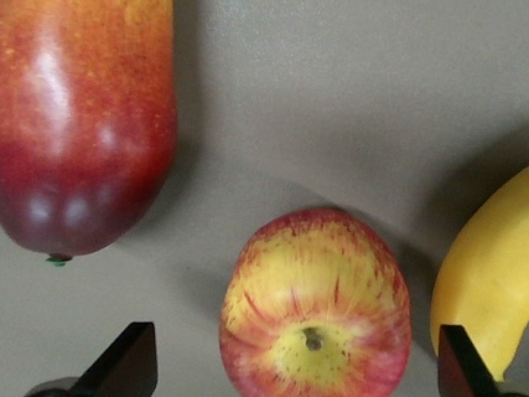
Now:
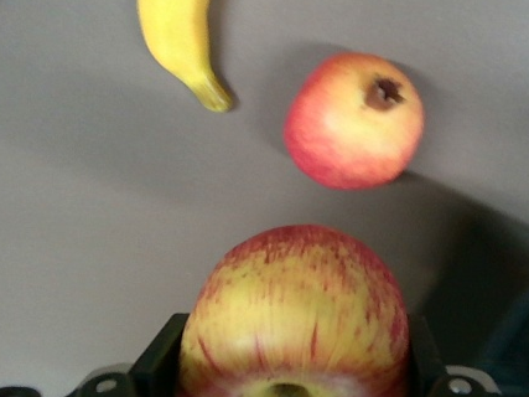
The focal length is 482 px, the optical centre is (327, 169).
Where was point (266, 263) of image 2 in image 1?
moved
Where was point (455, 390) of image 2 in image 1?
on the gripper
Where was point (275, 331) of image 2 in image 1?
moved
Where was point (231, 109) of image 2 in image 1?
out of view
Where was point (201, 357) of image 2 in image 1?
moved
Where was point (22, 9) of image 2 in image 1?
[229, 246]
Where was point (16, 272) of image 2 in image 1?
out of view
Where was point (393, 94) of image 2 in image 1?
out of view
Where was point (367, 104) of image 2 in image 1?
out of view
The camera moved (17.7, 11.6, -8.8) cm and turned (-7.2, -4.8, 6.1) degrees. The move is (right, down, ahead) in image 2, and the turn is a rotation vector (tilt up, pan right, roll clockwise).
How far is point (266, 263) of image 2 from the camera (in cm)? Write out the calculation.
Match in image 1: it moved, so can't triangulate
Depth by eye ≈ 13.3 cm
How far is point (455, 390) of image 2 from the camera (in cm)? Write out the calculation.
Match in image 1: it moves with the camera, so can't triangulate
Depth by eye ≈ 11.1 cm
